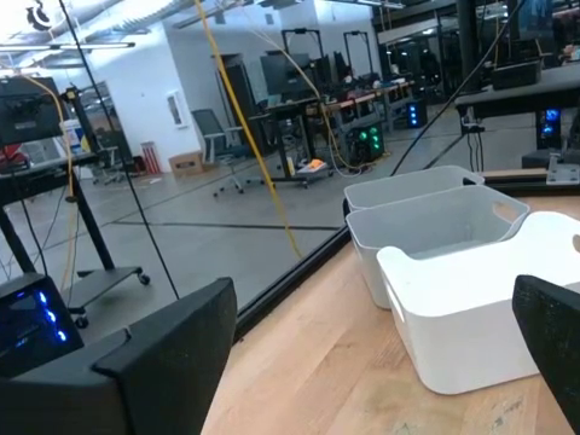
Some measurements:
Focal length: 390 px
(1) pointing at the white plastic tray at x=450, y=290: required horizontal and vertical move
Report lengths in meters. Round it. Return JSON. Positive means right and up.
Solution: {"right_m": 0.10, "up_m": -0.15}
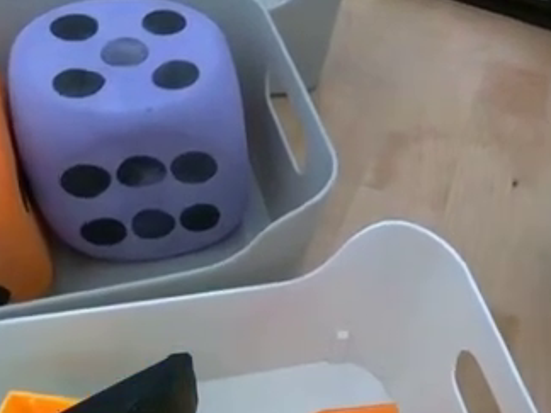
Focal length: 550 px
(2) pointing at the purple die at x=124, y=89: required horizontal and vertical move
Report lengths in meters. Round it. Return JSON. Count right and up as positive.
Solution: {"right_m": -0.08, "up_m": 0.05}
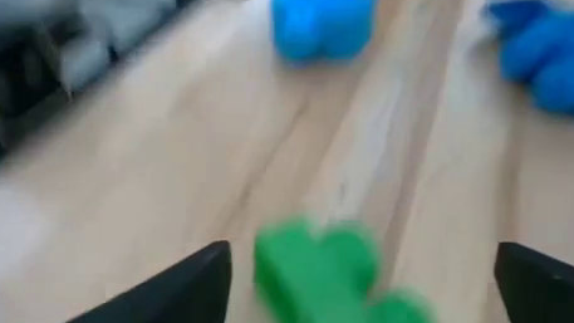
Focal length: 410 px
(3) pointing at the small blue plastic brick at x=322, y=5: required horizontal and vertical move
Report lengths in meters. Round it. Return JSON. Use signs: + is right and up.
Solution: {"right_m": -0.02, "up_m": 0.07}
